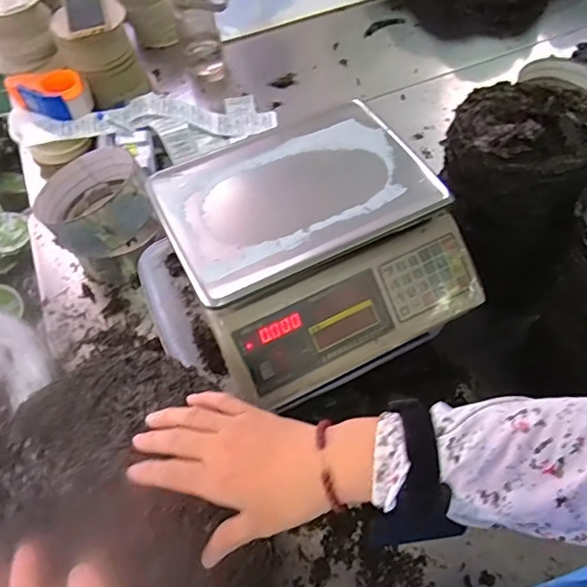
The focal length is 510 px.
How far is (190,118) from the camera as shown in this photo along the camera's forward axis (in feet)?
3.77

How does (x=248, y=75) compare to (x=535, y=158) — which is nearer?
(x=535, y=158)

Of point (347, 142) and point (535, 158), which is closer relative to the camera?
point (535, 158)

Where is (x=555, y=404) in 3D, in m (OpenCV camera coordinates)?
(0.159, 0.067, 0.312)

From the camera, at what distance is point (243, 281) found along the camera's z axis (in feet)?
1.90

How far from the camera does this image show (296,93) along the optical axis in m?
1.40

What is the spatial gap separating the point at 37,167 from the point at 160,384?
967mm

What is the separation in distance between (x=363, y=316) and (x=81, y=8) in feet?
3.10

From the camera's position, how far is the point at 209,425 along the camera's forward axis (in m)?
0.38

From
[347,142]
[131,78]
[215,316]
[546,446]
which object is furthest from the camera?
[131,78]

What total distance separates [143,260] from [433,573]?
59.1 centimetres

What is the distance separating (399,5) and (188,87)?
2.616ft

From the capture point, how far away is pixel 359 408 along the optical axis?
2.447 ft

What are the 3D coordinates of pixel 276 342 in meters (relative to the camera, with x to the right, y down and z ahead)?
(-0.020, 0.057, 0.598)

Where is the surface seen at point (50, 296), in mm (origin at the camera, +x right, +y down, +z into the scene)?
(-452, 6, 953)

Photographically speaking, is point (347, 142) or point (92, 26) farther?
point (92, 26)

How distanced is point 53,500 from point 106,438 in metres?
0.06

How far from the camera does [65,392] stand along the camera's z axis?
44.9 cm

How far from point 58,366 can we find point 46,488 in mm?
520

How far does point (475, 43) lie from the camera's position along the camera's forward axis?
142.8 cm

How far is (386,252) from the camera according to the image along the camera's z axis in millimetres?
621

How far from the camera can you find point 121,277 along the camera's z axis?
0.93m

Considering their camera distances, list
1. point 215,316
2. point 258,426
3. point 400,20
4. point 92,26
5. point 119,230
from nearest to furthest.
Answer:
point 258,426
point 215,316
point 119,230
point 92,26
point 400,20
